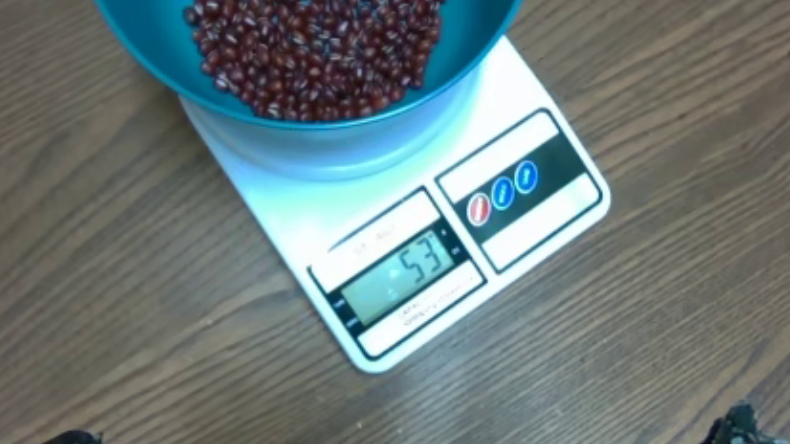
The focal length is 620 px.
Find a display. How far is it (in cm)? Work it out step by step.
Pixel: (414, 266)
Edge pixels: (352, 307), (443, 246)
Size in pixels = sqrt((443 - 352)^2 + (307 - 246)^2) = 110 px
True size ≈ 5.1 cm
Depth = focal length * true size / size in pixels = 620 * 5.1 / 110 = 28.7 cm
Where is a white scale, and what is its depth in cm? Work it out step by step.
Pixel: (414, 211)
Edge pixels: (274, 243), (531, 72)
Size in pixels = sqrt((531 - 274)^2 + (243 - 72)^2) = 309 px
True size ≈ 15.0 cm
Depth = focal length * true size / size in pixels = 620 * 15.0 / 309 = 30.1 cm
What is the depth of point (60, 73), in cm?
31.4
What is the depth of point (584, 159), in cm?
30.7
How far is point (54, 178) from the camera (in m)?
0.305
